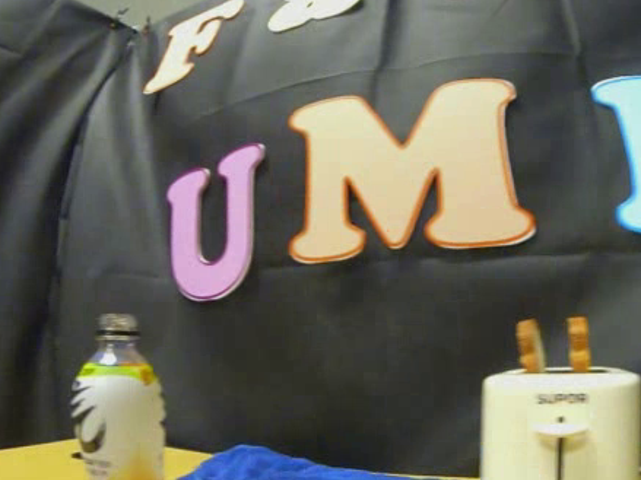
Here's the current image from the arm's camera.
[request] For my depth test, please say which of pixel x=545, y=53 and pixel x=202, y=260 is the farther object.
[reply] pixel x=202, y=260
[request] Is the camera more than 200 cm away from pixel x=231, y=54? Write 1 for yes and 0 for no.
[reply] 0
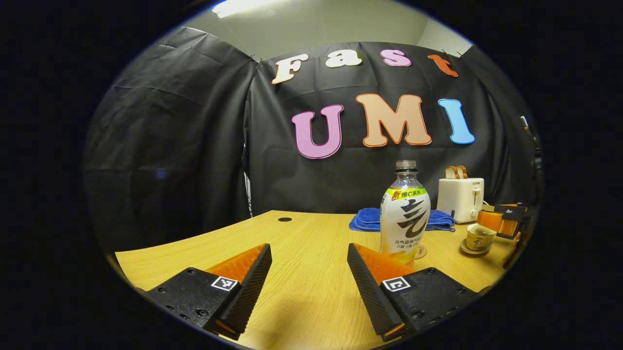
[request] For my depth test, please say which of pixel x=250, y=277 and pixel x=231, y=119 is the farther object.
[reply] pixel x=231, y=119
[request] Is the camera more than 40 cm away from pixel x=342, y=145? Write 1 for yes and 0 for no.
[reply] 1
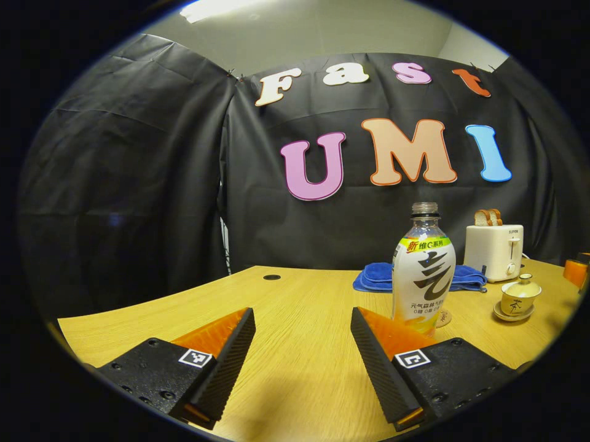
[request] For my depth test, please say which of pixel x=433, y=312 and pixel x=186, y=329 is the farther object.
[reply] pixel x=186, y=329
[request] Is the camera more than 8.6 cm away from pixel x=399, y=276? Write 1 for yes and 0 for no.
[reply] 1
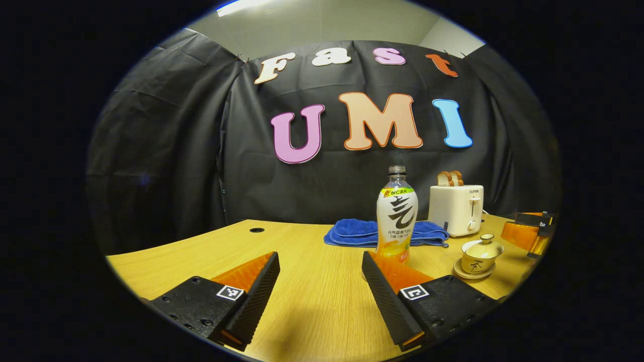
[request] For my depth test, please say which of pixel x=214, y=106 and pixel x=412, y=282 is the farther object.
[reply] pixel x=214, y=106
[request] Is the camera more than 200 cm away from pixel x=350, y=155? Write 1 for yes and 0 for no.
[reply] 0
